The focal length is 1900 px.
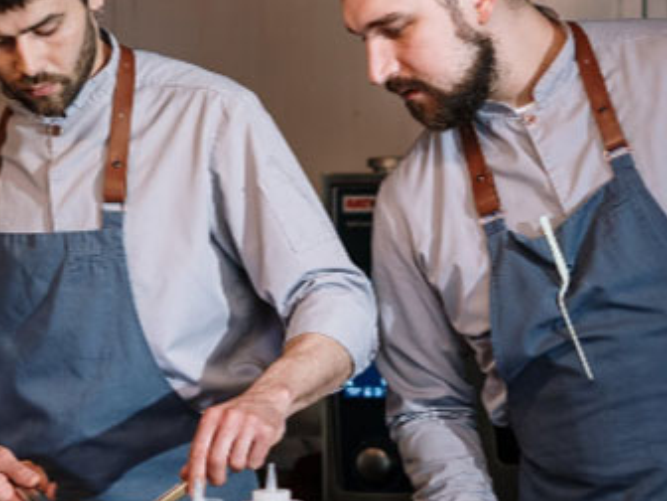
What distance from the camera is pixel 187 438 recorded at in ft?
7.99

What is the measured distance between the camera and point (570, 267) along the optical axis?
2.36m

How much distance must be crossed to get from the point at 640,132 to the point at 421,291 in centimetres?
35

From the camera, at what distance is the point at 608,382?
7.64 feet

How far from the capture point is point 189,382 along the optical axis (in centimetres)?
243

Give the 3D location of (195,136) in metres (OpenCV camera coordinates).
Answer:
(-0.18, -0.15, 2.46)

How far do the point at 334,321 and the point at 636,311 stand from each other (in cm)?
38

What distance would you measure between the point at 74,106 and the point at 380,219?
422 millimetres

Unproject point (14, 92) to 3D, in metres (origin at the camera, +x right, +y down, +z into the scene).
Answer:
(-0.40, -0.20, 2.45)

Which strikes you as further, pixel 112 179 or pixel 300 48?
pixel 300 48

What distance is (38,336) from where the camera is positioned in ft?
8.08

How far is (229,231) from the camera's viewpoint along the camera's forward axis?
2460 millimetres

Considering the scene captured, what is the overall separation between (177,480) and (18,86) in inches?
21.0

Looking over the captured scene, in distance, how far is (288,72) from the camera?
403 cm

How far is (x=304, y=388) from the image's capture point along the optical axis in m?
2.19

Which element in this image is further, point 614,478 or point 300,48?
point 300,48

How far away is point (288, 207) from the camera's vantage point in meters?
2.40

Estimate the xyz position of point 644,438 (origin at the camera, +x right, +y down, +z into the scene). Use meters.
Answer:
(0.38, 0.23, 2.31)

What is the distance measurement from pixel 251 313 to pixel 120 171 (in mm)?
251

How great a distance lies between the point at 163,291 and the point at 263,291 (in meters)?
0.13
